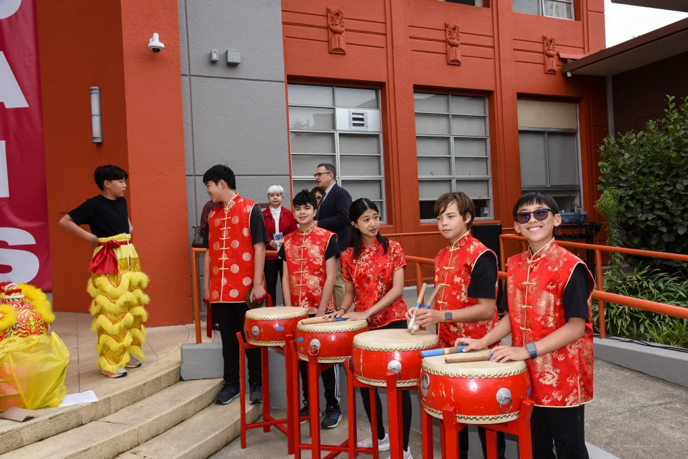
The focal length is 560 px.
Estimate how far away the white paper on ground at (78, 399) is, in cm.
385.9
